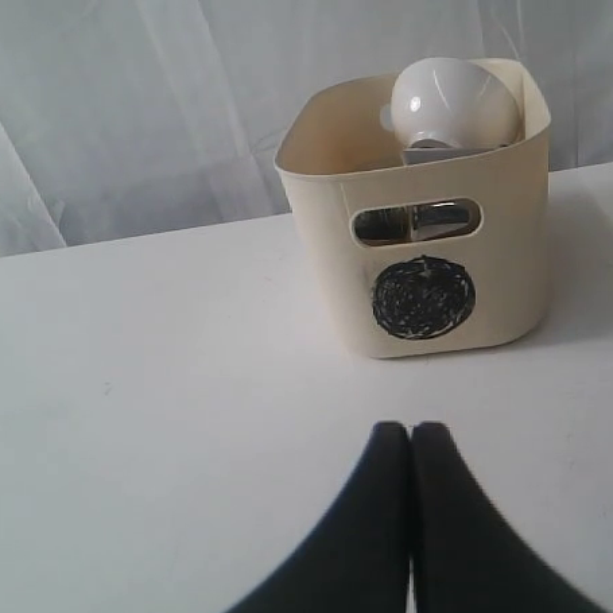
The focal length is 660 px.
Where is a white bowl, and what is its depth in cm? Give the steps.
Location: (449, 101)
Endpoints: (391, 102), (516, 104)
Span in the image = √((516 - 391)² + (104 - 102)²) = 125 px
Real span ≈ 10.2 cm
Depth = focal length · real span / span in the image = 660 · 10.2 / 125 = 53.9 cm
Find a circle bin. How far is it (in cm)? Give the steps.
Location: (407, 297)
Endpoints: (299, 231), (547, 194)
Span in the image = √((547 - 299)² + (231 - 194)²) = 251 px
Real span ≈ 15.7 cm
Depth = focal length · real span / span in the image = 660 · 15.7 / 251 = 41.3 cm
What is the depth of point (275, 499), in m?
0.366
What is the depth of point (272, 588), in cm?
6.9
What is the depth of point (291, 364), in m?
0.480
